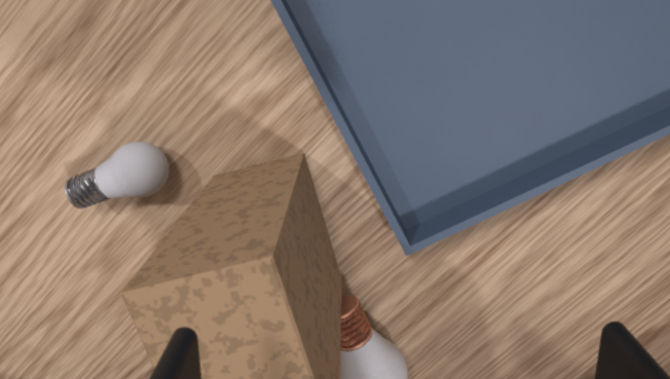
Not the pixel distance, the real one: how far is the spot at (403, 152) from the bulb seen at (368, 363) (cm)? Round it.
9 cm
camera to the bulb seen at (368, 363) distance pls
Answer in cm. Round it.
23 cm
Which of the spot at (160, 304) and the spot at (495, 119) is at the greater distance from the camera?
the spot at (495, 119)
If I'm looking through this camera, how far away is the box seen at (250, 292) (cm)? Round it.
14 cm
quick q: the spot at (466, 350) farther from cam than the spot at (403, 152)?
yes
What distance separates the spot at (295, 91) from the camera (cm)? Round it.
22 cm
